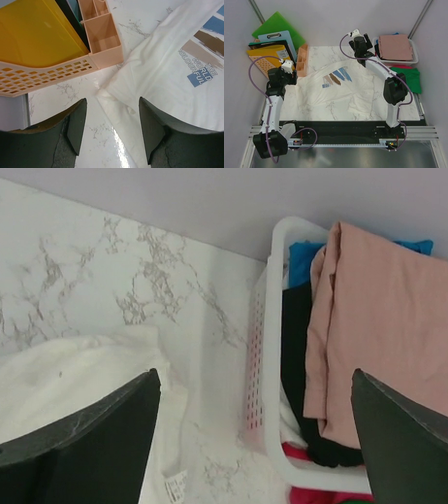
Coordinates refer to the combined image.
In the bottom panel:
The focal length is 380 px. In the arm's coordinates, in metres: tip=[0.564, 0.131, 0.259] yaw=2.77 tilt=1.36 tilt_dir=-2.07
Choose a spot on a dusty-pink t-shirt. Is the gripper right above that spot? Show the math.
Dusty-pink t-shirt: at (387, 326)
Going straight down, the gripper lands at: (112, 452)
Error right in the image ≈ 0.236 m
Error up in the image ≈ 0.132 m
Image right, in the arm's axes = (cos(yaw), sin(yaw)) = (cos(2.77), sin(2.77)) = (-0.932, 0.363)
Image up, in the arm's axes = (-sin(yaw), cos(yaw)) = (-0.363, -0.932)
Move = error right × image right + error up × image up = 0.236 × (-0.932, 0.363) + 0.132 × (-0.363, -0.932) = (-0.268, -0.037) m
Target = tip + move = (0.564, 0.131) + (-0.268, -0.037) = (0.296, 0.094) m
Distance to move = √((-0.268)² + (-0.037)²) = 0.271 m
Lined up (within 0.02 m)? 0.271 ≥ 0.02, so no
